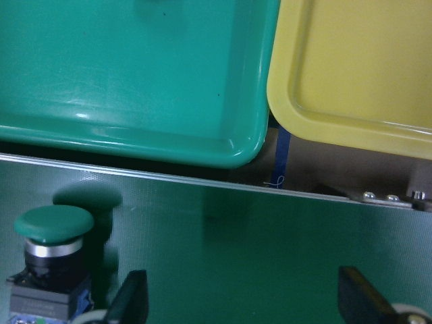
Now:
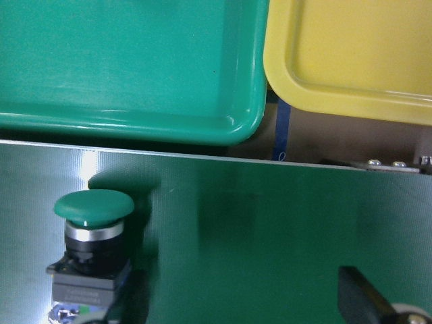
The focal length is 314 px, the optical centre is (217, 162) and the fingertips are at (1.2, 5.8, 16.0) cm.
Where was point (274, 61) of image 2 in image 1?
[277, 90]
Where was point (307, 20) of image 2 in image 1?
[310, 50]
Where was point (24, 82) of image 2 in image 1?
[33, 96]
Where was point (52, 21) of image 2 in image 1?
[63, 37]
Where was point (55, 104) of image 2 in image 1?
[62, 120]
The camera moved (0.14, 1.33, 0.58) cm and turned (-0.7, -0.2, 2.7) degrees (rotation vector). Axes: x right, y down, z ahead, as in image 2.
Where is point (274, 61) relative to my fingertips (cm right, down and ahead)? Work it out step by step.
In image 1: (277, 90)
Lens distortion: small
Without the rotation = (277, 90) rotated by (0.7, 0.2, -2.7) degrees = (275, 83)
Shift in y = 83 - 61 = 22 px
Pixels from centre = 83 - 162 = -79 px
Depth = (focal length * move down - pixels from centre * move ahead) / shift = (314 * 1.33 - (-79) * 0.58) / 22 = (417.62 - (-45.82)) / 22 = 463.44 / 22 = 21.1 cm
Right of the camera = (x - centre x) * depth / focal length = (274 - 217) * 21.1 / 314 = 3.8 cm
Down from the camera = (y - centre y) * depth / focal length = (61 - 162) * 21.1 / 314 = -6.8 cm
From the fingertips = (right, down, depth) - fingertips = (3.8, -6.8, 21.1) - (1.2, 5.8, 16.0) = (2.6, -12.6, 5.1) cm
Between the fingers? no
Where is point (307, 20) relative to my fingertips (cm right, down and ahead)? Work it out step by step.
In image 1: (310, 50)
Lens distortion: small
Without the rotation = (310, 50) rotated by (0.7, 0.2, -2.7) degrees = (306, 41)
Shift in y = 41 - 20 = 21 px
Pixels from centre = 41 - 162 = -121 px
Depth = (focal length * move down - pixels from centre * move ahead) / shift = (314 * 1.33 - (-121) * 0.58) / 21 = (417.62 - (-70.18)) / 21 = 487.8 / 21 = 23.2 cm
Right of the camera = (x - centre x) * depth / focal length = (307 - 217) * 23.2 / 314 = 6.6 cm
Down from the camera = (y - centre y) * depth / focal length = (20 - 162) * 23.2 / 314 = -10.5 cm
From the fingertips = (right, down, depth) - fingertips = (6.6, -10.5, 23.2) - (1.2, 5.8, 16.0) = (5.4, -16.3, 7.2) cm
Between the fingers? no
